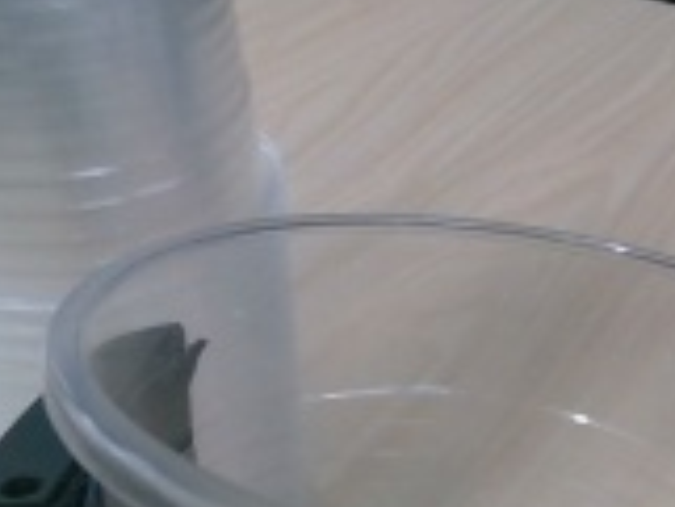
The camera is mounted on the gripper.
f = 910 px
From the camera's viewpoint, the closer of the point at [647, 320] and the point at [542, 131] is the point at [647, 320].
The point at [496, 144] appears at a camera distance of 0.371 meters.
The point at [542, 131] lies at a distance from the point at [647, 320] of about 0.255 meters.
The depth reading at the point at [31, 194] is 0.137 meters.
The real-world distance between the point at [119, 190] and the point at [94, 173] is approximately 0.005 meters.
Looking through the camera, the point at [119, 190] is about 0.139 meters away.
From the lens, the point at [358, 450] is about 0.154 meters away.
